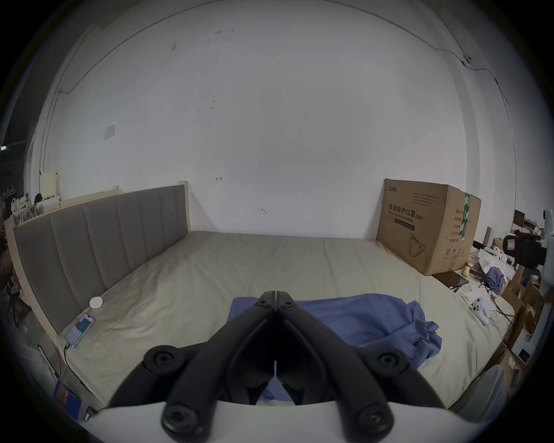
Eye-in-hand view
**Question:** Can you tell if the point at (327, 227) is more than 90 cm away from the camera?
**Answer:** yep

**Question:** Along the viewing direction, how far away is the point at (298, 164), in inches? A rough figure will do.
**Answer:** 42 in

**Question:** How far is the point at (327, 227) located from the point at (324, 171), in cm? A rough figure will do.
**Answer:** 41 cm

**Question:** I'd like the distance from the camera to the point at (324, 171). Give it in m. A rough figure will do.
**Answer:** 1.09 m

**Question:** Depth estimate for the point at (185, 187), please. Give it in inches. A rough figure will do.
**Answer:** 43 in

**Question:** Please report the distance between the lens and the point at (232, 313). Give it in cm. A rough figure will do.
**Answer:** 44 cm

